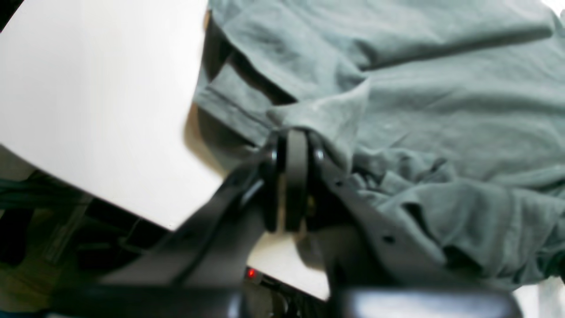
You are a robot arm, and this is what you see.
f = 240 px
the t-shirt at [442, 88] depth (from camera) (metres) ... 0.234
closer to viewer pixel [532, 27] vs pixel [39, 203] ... pixel [532, 27]
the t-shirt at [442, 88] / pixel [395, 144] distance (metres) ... 0.080
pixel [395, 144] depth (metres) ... 0.216
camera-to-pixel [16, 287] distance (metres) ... 0.752
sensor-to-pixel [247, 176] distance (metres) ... 0.088
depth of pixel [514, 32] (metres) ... 0.262
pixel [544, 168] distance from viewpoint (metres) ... 0.230
